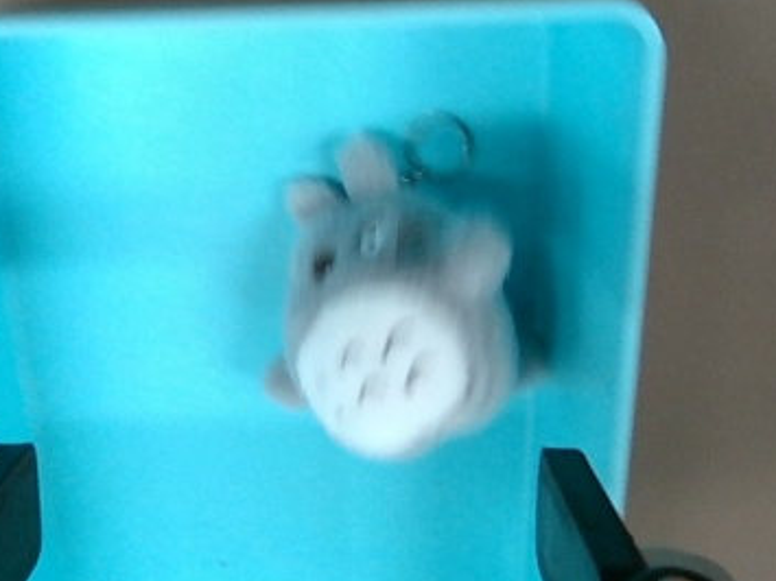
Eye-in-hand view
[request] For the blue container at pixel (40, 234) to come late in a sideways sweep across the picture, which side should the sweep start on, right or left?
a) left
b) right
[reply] b) right
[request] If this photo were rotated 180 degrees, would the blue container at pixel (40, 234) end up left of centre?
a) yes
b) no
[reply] b) no
